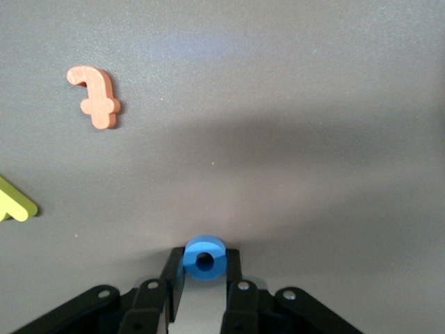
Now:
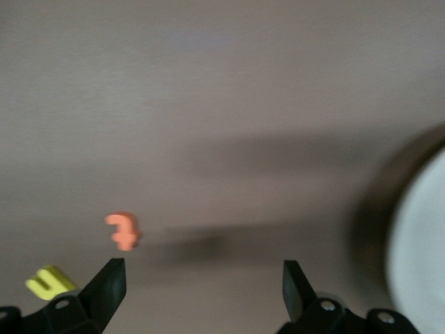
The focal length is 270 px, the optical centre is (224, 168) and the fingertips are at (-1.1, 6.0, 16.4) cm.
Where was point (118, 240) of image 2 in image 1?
[89, 111]
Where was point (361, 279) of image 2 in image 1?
out of view
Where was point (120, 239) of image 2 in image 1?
[92, 110]
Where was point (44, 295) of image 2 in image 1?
out of view
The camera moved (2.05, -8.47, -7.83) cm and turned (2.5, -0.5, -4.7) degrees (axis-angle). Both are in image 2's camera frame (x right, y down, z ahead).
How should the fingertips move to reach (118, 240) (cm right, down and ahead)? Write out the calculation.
Same point in image 1: (89, 111)
Lens distortion: small
Without the rotation = (89, 111) rotated by (-2.5, 0.5, 4.7) degrees = (98, 113)
Disparity in y = 113 - 240 = -127 px
Pixels from centre = 113 - 168 = -55 px
Depth = (focal length * move down - pixels from centre * move ahead) / disparity = (270 * (-8.47) - (-55) * (-7.83)) / (-127) = (-2286.9 - 430.65) / (-127) = -2717.55 / (-127) = 21.4 cm
Right of the camera = (x - centre x) * depth / focal length = (118 - 224) * 21.4 / 270 = -8.4 cm
Down from the camera = (y - centre y) * depth / focal length = (240 - 168) * 21.4 / 270 = 5.7 cm
Offset = (right, down, depth) - fingertips = (-8.4, 5.7, 21.4) - (-1.1, 6.0, 16.4) = (-7.3, -0.3, 5.0) cm
Between the fingers? no
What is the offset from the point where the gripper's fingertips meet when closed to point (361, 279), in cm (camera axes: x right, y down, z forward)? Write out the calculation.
Same point in image 1: out of view, so can't triangulate
Depth: about 21.8 cm
Right of the camera: about 11.2 cm
Down from the camera: about 9.1 cm
Offset = (right, down, depth) - fingertips = (11.2, 9.1, 21.8) - (-1.1, 6.0, 16.4) = (12.3, 3.1, 5.4) cm
Between the fingers? no
